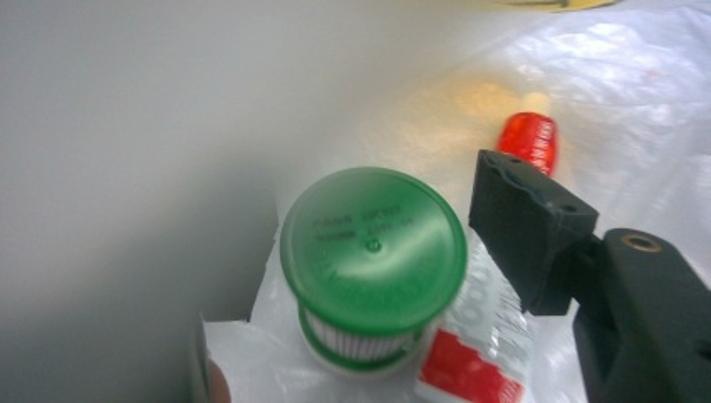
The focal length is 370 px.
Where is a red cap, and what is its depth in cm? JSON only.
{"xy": [527, 141], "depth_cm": 14.4}
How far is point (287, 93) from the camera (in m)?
0.17
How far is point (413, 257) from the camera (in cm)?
7.3
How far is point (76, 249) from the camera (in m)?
0.13
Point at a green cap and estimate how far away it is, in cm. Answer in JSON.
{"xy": [374, 247], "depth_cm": 7.4}
